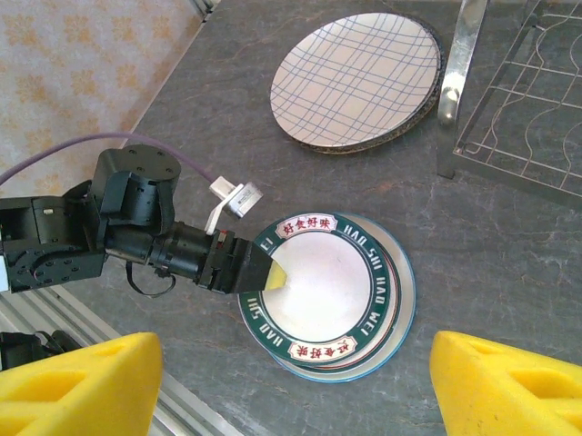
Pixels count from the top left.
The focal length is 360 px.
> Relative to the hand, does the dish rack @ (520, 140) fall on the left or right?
Right.
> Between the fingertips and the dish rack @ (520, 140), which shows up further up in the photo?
The dish rack @ (520, 140).
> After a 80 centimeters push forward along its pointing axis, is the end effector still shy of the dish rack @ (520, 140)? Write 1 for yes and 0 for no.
0
